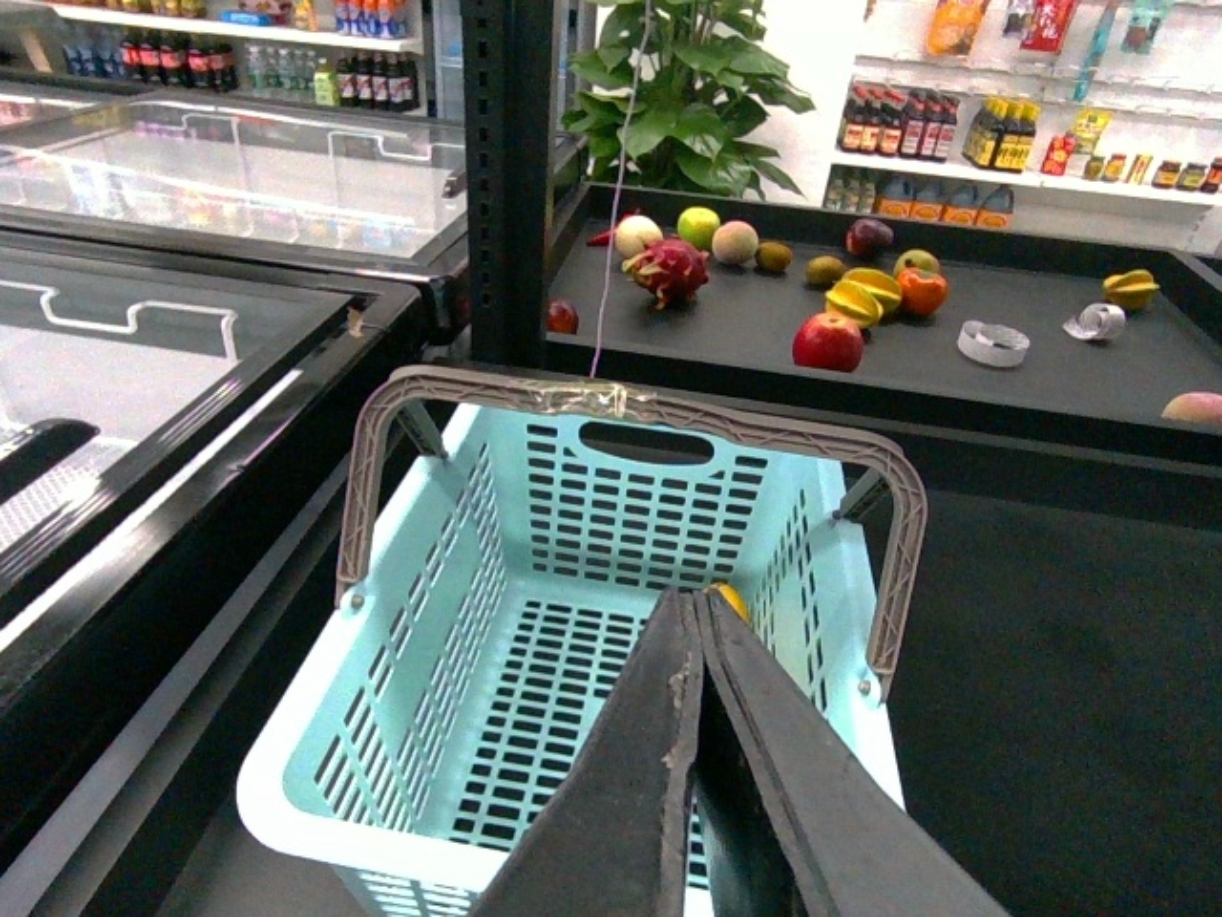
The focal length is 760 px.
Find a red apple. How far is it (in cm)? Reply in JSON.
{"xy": [829, 342], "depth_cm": 105.9}
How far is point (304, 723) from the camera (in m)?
0.356
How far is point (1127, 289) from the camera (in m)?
1.369
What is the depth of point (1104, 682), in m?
0.658
